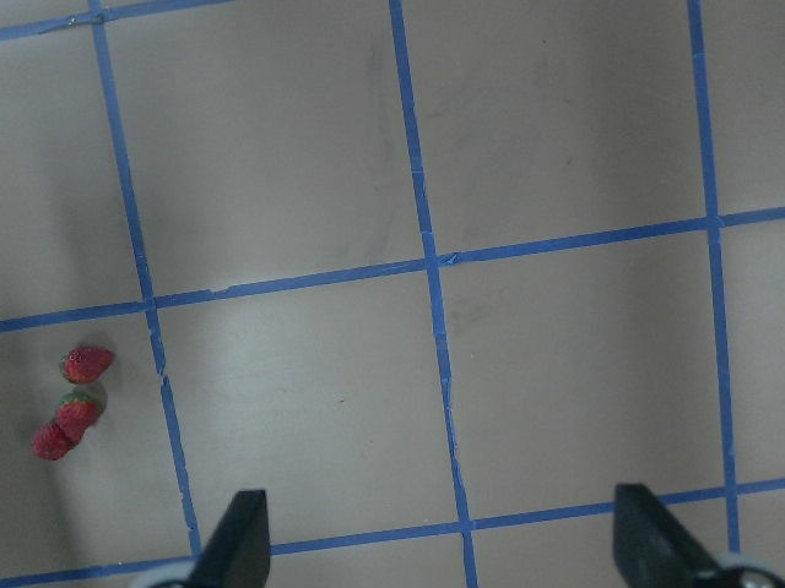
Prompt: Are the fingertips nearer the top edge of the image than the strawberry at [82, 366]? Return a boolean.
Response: False.

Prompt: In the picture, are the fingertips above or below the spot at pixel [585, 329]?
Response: Below.

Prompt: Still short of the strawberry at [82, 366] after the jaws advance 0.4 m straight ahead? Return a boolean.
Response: False

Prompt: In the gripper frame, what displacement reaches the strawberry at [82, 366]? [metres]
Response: 0.271 m left, 0.032 m down, 0.301 m forward.

